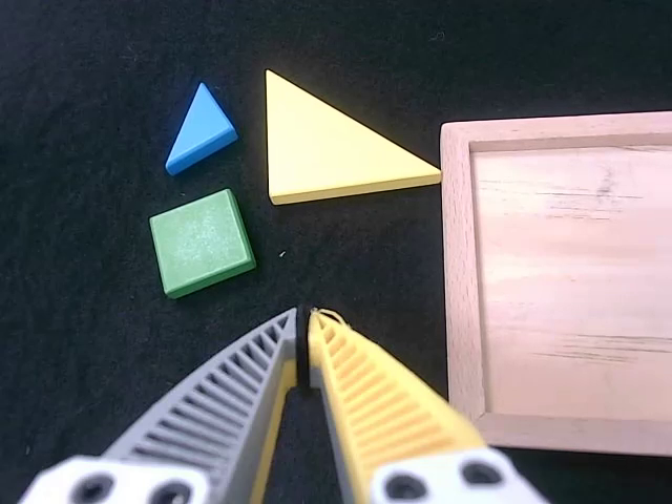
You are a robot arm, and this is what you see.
nearer of the point at [139, 386] and the point at [546, 427]:
The point at [546, 427]
the green square located at [202, 242] depth (from camera):
7.3in
the point at [650, 154] camera range:
7.1in
farther target (the point at [506, 366], the point at [589, 126]):
The point at [589, 126]
the point at [317, 124] depth estimate:
8.0in
the point at [151, 210] depth value:
8.0in
